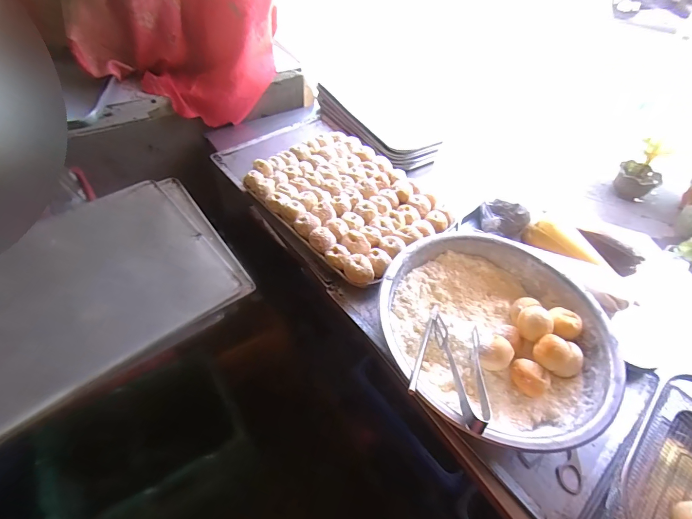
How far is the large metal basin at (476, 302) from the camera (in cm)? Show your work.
Endpoints: (386, 343), (618, 343)
True size ≈ 34.9 cm
Apparent size = 618 - 386 = 232 px
Focal length ≈ 360 px
Distance from the camera = focal length * true size / apparent size = 360 * 34.9 / 232 = 54.2 cm
